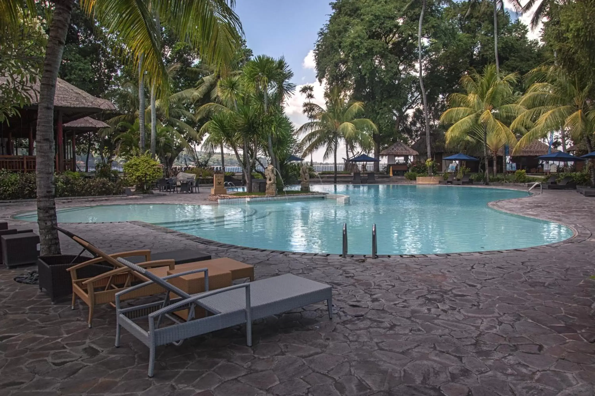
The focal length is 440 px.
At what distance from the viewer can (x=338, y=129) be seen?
103 ft

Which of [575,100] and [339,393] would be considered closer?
[339,393]

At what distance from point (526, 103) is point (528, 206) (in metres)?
13.8

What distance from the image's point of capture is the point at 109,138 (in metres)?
33.5

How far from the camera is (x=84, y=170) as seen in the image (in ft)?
126

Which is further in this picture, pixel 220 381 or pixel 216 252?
pixel 216 252

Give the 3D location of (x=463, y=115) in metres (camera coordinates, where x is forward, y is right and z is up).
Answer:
(28.67, 10.93, 5.46)

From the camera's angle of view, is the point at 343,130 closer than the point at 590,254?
No

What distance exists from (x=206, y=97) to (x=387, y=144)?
17096 mm

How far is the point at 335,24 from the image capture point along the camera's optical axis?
36.1m

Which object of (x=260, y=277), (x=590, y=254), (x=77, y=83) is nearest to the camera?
(x=260, y=277)

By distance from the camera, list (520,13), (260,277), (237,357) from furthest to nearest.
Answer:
(520,13) > (260,277) > (237,357)

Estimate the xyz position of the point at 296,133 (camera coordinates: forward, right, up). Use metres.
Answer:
(32.06, -0.07, 4.78)

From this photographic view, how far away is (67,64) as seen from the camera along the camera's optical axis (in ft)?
88.9

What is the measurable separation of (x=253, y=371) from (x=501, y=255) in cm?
512

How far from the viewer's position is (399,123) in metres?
40.4

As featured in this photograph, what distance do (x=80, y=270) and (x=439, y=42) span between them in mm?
34945

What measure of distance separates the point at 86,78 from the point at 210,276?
1100 inches

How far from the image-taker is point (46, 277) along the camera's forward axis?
4543 millimetres

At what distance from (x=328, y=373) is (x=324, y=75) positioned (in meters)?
37.2

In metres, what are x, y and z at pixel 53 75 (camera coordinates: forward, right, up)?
(5.14, -2.87, 1.44)

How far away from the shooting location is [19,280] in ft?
17.8

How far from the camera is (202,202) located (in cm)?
1745
